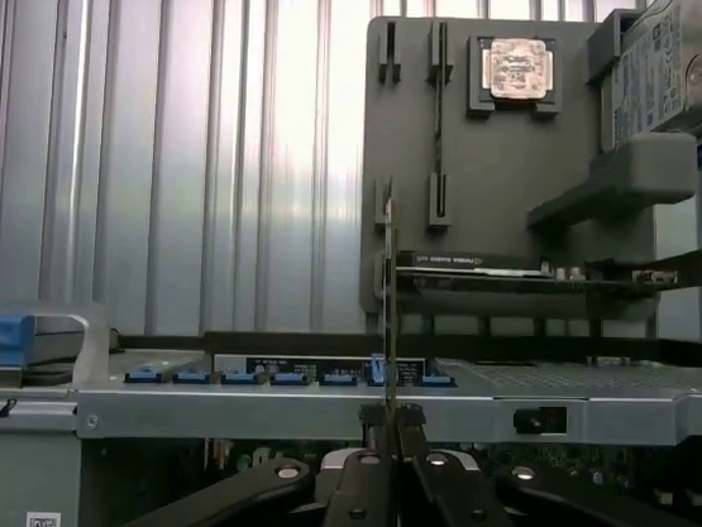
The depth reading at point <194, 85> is 37.1 centimeters.
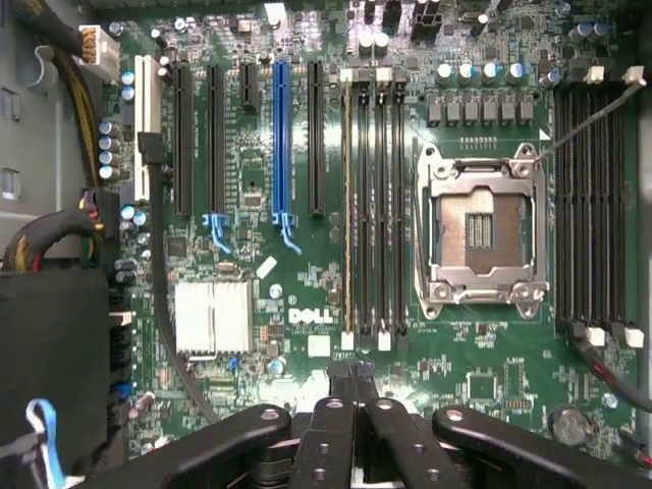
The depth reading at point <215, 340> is 23.6 centimeters.
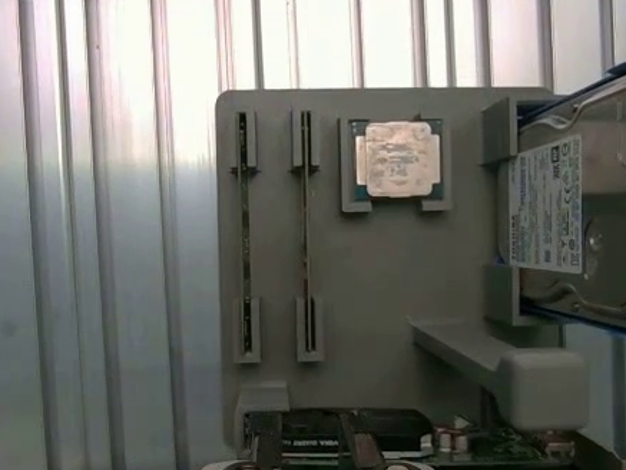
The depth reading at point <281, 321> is 33.4 centimeters.
